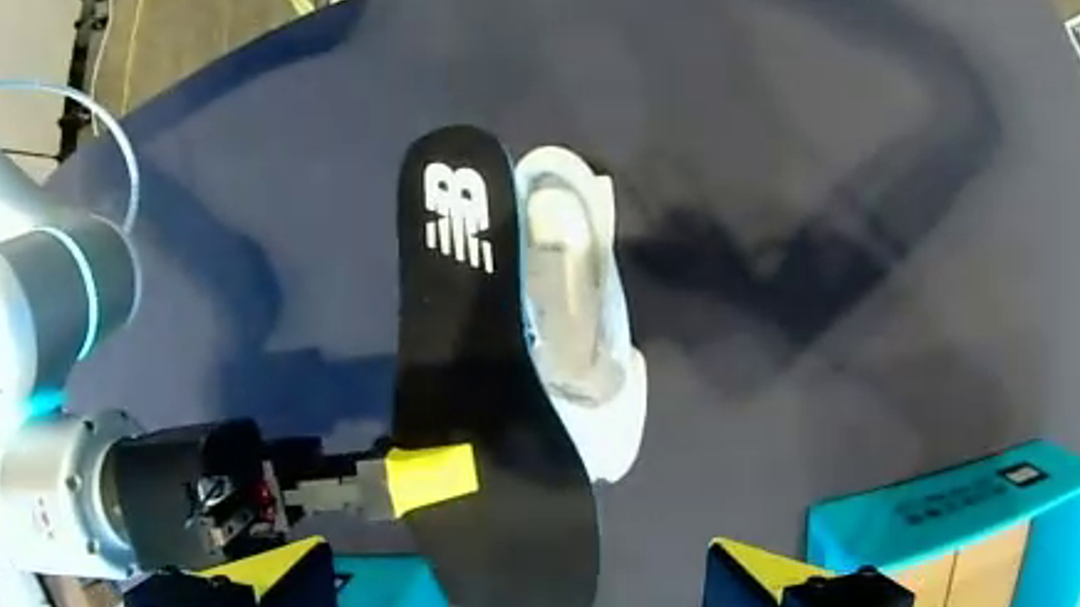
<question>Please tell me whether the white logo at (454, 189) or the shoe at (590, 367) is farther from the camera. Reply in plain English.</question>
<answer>Of the white logo at (454, 189) and the shoe at (590, 367), the more distant from the viewpoint is the shoe.</answer>
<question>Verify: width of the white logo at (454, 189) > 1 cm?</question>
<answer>Yes.</answer>
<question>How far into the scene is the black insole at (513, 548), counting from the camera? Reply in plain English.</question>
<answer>The distance between the lens and the black insole at (513, 548) is 22.9 cm.</answer>
